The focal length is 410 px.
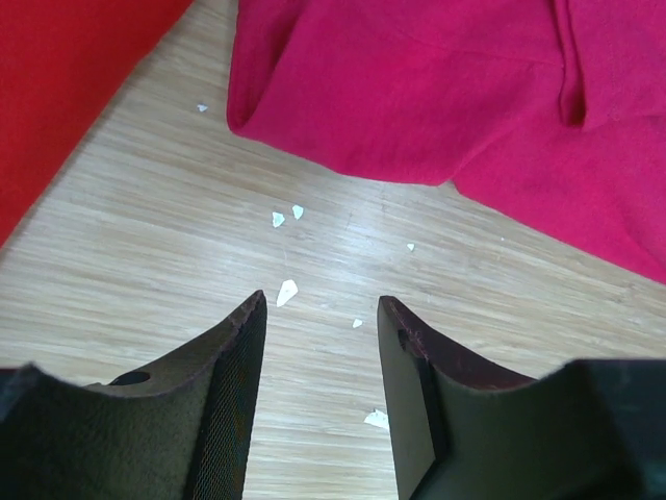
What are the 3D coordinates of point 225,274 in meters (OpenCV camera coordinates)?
(-0.054, 0.011, 0.204)

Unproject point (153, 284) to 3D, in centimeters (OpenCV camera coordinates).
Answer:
(-8.7, 1.6, 19.7)

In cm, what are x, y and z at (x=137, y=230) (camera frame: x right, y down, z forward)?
(-8.9, -1.0, 18.5)

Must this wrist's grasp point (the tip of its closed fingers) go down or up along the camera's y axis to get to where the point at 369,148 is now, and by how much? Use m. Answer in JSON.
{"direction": "up", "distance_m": 0.065}

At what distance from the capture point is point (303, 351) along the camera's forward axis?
0.235 m

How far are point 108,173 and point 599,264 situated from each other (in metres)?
0.285

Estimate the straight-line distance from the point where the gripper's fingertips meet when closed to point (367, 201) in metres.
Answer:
0.074

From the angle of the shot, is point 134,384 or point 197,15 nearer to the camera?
point 134,384

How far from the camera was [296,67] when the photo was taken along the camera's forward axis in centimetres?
16.2

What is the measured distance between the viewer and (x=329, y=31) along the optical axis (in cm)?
16.2

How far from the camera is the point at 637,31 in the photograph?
194mm

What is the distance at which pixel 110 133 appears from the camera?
0.545 ft

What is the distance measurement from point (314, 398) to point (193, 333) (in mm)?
87

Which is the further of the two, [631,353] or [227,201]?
[631,353]

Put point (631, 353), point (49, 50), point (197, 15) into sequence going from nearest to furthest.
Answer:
point (49, 50)
point (197, 15)
point (631, 353)

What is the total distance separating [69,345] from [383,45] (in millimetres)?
203

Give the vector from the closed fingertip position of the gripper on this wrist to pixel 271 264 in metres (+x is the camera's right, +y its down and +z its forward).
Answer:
(-0.028, -0.012, 0.058)

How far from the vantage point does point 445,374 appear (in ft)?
0.243

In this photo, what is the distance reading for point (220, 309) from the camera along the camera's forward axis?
211 mm

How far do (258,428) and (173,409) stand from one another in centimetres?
21.5

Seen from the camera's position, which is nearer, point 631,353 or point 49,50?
point 49,50

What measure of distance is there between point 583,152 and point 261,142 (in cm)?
17.3

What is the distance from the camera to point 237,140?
7.06 inches

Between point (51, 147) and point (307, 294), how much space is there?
0.130 m

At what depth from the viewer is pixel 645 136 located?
0.226 metres

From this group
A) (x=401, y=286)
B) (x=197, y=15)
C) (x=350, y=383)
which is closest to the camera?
(x=197, y=15)

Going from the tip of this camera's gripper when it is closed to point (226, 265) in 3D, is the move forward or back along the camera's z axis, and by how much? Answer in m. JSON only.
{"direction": "forward", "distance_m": 0.053}
